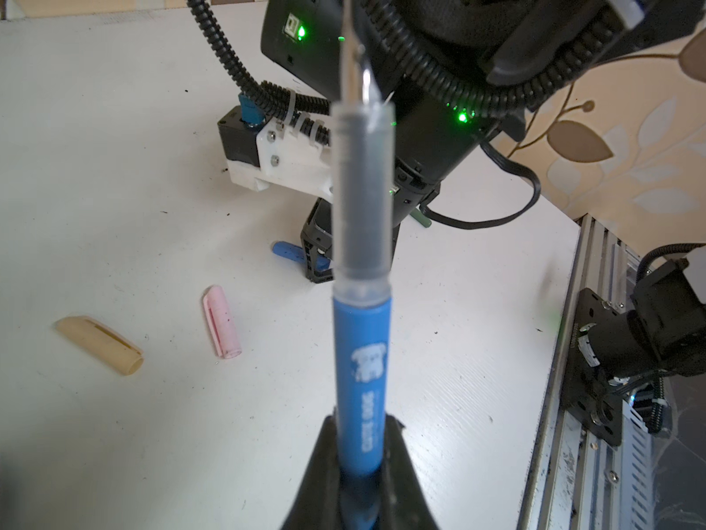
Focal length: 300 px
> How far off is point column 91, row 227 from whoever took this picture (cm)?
Depth: 25.6 centimeters.
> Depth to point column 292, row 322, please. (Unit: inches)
It's roughly 10.6 inches from the lens.
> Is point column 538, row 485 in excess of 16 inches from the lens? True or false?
False
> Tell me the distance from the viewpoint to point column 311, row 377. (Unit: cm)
Looks like 25.2 centimeters.
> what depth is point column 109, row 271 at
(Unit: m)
I'd estimate 0.243 meters.
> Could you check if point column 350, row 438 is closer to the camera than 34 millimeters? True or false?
False
